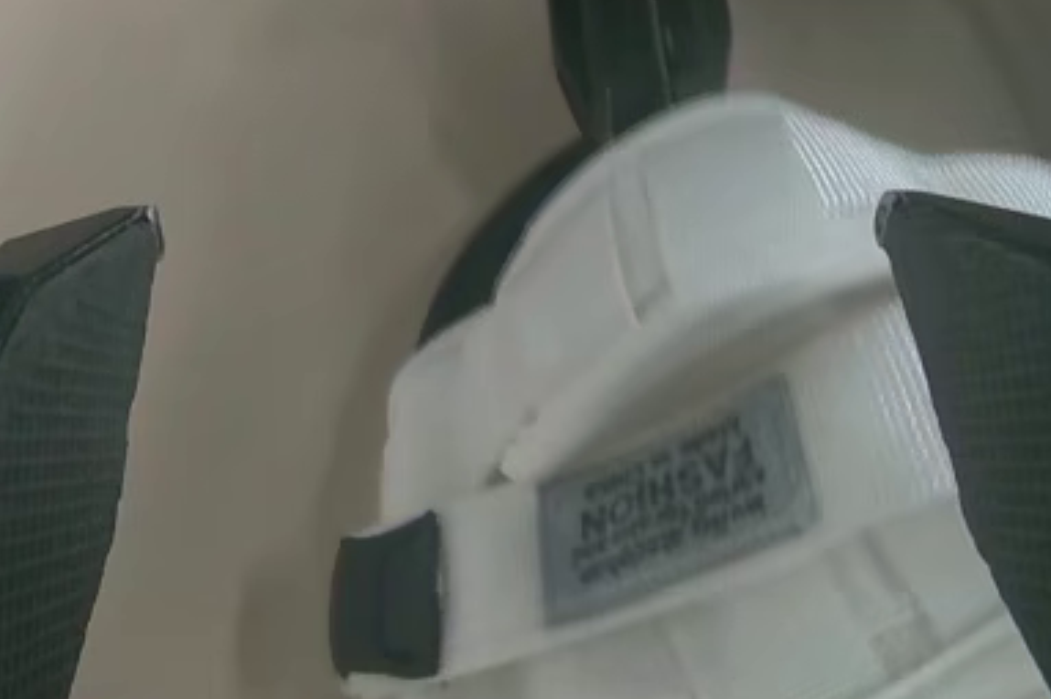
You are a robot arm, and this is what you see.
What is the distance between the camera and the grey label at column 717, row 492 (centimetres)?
13.0
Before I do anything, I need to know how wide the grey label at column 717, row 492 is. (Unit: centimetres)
1.7
